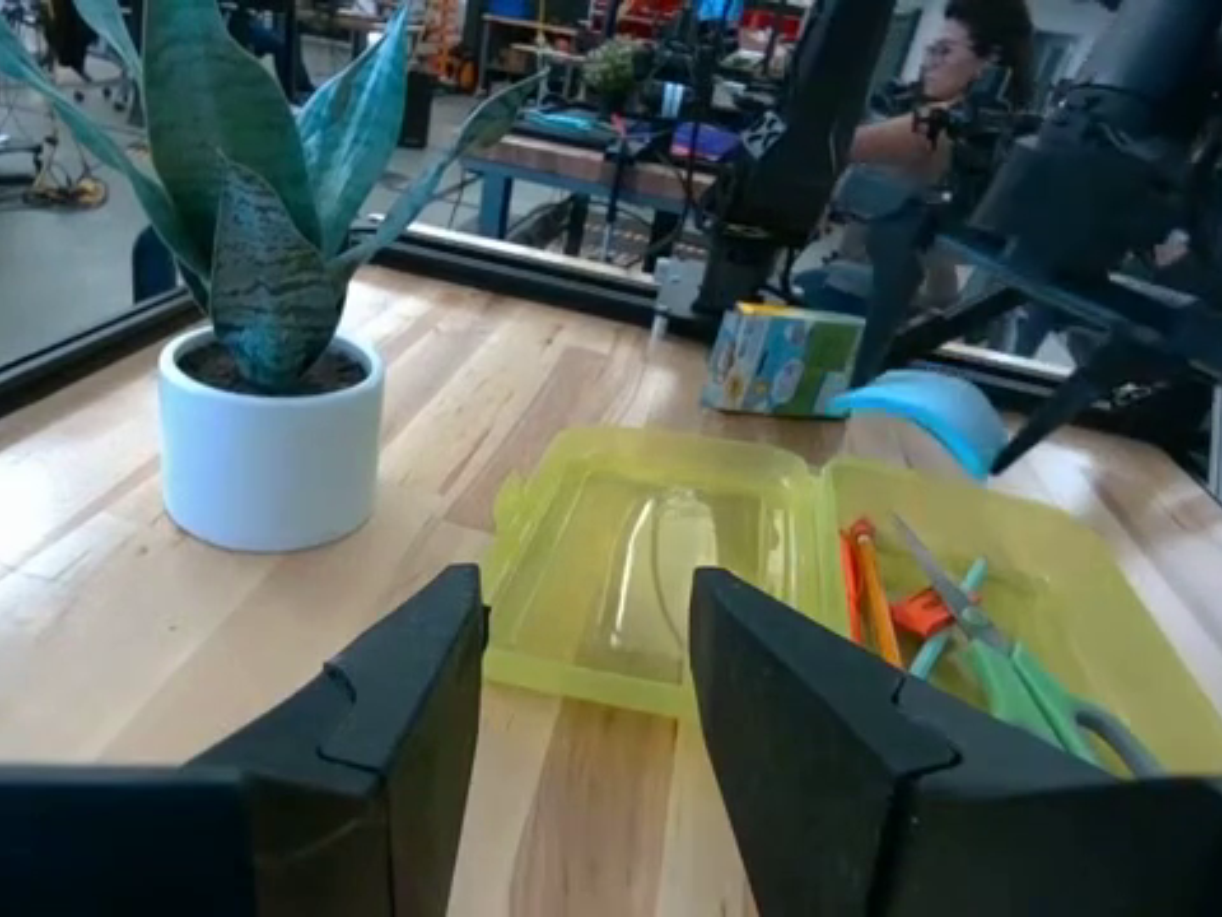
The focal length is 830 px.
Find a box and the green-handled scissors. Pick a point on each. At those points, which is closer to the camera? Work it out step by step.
Box: at (787, 347), depth ~ 55.9 cm
Green-handled scissors: at (1032, 701), depth ~ 32.2 cm
Compare the depths: 32.2 < 55.9
Answer: green-handled scissors
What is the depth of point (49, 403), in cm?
44.9
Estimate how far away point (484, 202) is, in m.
1.707
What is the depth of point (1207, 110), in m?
0.316
